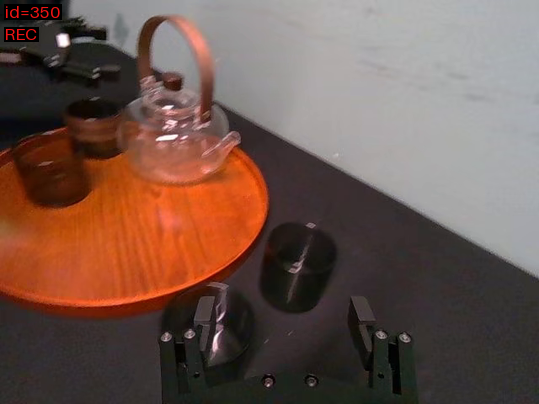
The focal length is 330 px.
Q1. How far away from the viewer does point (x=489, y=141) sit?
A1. around 39.1 centimetres

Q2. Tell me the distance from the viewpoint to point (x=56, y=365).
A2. around 24.2 centimetres

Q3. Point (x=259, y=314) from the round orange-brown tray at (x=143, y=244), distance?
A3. around 14.0 centimetres

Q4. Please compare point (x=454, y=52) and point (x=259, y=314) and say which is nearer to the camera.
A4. point (x=259, y=314)

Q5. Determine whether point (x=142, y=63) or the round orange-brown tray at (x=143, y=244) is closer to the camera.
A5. the round orange-brown tray at (x=143, y=244)

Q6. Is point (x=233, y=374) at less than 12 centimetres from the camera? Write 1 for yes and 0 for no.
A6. 0

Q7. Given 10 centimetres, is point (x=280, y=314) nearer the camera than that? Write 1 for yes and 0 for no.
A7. 0

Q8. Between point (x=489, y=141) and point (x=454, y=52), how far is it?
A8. around 11.2 centimetres

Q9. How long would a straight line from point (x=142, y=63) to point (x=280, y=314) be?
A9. around 34.7 centimetres

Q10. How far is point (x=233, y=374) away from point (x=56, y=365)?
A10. around 13.0 centimetres

